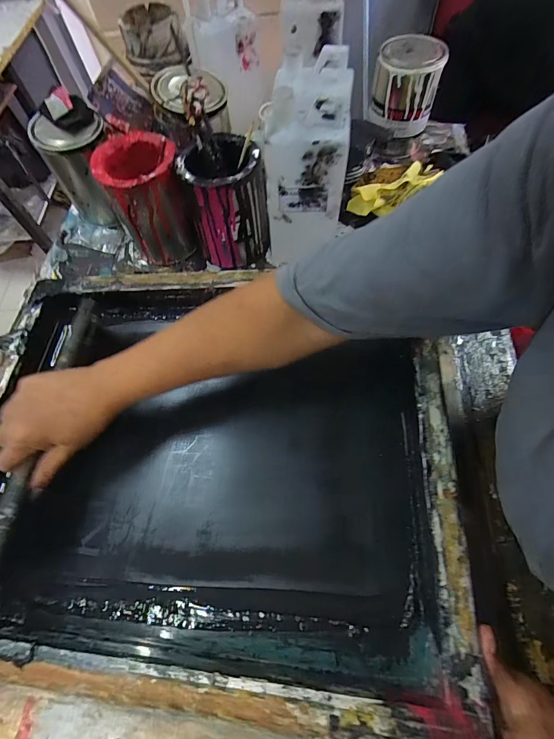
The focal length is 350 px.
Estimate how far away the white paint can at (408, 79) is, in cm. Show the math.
Endpoints: (426, 35), (393, 137)
Real size ~ 18.3 cm
Apparent size = sqrt((426 - 393)**2 + (137 - 35)**2) = 107 px
Distance = focal length * real size / apparent size = 350 * 18.3 / 107 = 59.9 cm
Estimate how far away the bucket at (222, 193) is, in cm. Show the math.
Endpoints: (214, 134), (258, 266)
Real size ~ 20.0 cm
Apparent size = sqrt((258 - 214)**2 + (266 - 134)**2) = 139 px
Distance = focal length * real size / apparent size = 350 * 20.0 / 139 = 50.4 cm
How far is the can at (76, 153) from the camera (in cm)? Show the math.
Endpoints: (40, 107), (119, 225)
Real size ~ 22.8 cm
Apparent size = sqrt((119 - 40)**2 + (225 - 107)**2) = 142 px
Distance = focal length * real size / apparent size = 350 * 22.8 / 142 = 56.2 cm
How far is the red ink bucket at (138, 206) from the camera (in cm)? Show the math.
Endpoints: (129, 131), (160, 267)
Real size ~ 20.4 cm
Apparent size = sqrt((160 - 129)**2 + (267 - 131)**2) = 139 px
Distance = focal length * real size / apparent size = 350 * 20.4 / 139 = 51.4 cm
